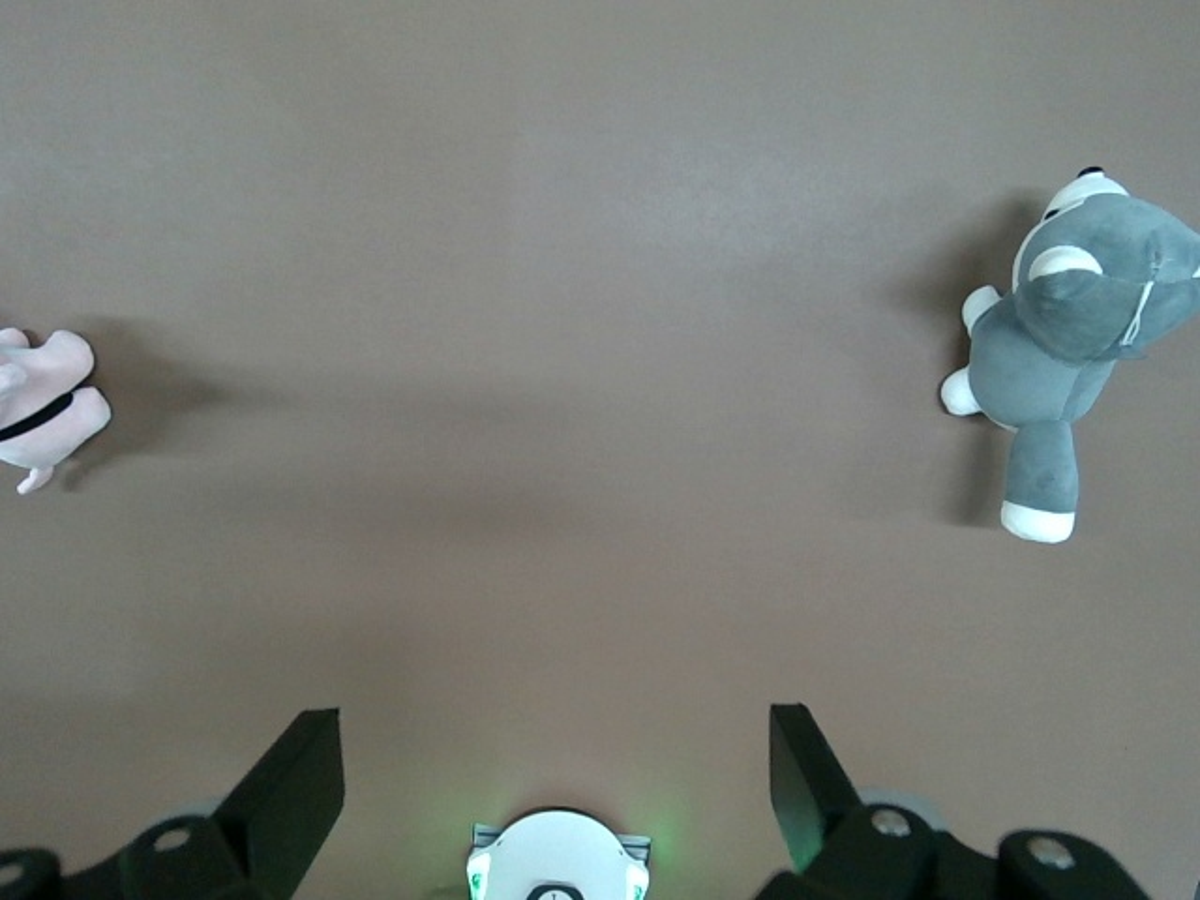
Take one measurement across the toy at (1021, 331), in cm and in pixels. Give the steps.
Physical size: about 12.5 cm
Endpoints: (966, 300), (1108, 380)
Apparent size = sqrt((1108 - 966)^2 + (380 - 300)^2) = 163 px
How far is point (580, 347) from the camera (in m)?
0.636
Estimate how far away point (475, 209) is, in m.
0.611
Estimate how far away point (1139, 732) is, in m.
0.719
